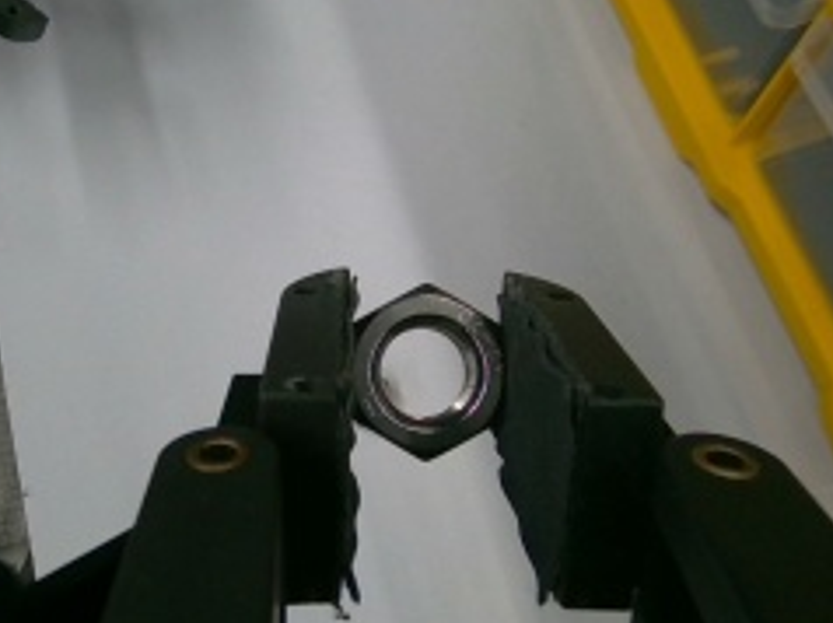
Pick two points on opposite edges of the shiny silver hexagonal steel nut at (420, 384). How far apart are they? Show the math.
Real size ≈ 2.1 cm
Opposite edges: (393, 440), (462, 302)
Apparent size = √((462 - 393)² + (440 - 302)²) = 154 px
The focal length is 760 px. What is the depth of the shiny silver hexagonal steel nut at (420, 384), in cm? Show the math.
Distance = focal length × real size / apparent size = 760 × 2.1 / 154 = 10.4 cm
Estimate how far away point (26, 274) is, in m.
0.34
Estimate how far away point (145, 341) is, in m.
0.33
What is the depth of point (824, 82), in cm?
23.0
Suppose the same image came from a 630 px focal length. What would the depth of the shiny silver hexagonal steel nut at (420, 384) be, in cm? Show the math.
Distance = focal length × real size / apparent size = 630 × 2.1 / 154 = 8.6 cm
